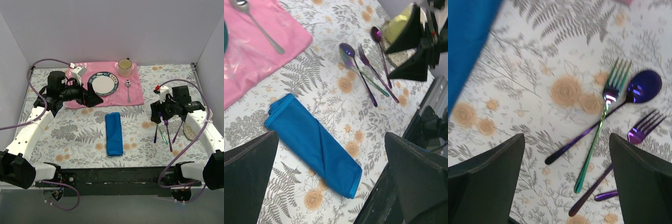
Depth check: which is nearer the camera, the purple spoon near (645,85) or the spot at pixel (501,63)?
Going with the purple spoon near (645,85).
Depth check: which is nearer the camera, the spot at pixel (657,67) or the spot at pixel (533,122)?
Going with the spot at pixel (657,67).
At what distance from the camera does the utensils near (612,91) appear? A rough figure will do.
About 25 cm from the camera.
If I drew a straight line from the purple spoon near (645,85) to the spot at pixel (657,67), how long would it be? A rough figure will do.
Roughly 3 cm.
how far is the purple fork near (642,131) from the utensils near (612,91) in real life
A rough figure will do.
The distance is about 7 cm.
